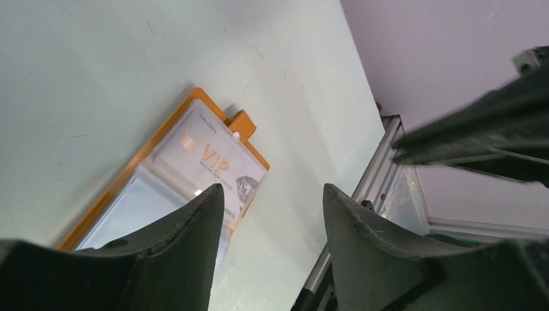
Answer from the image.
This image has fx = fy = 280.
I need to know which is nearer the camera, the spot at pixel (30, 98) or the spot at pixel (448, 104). spot at pixel (30, 98)
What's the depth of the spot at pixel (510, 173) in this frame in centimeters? 14.2
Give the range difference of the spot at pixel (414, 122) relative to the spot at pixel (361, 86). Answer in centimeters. 10.3
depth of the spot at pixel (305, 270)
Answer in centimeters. 31.3
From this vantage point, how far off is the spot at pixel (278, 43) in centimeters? 29.7
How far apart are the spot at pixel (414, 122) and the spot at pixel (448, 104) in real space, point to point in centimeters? 6.9
